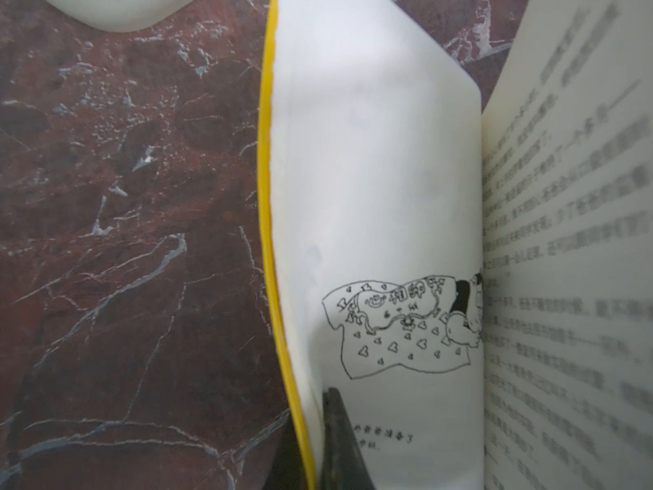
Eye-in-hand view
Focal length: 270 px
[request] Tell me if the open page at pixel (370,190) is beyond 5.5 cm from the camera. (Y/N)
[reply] Y
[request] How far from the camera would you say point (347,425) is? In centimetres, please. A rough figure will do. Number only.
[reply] 8
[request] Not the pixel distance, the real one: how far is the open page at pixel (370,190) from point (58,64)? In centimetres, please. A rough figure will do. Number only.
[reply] 20
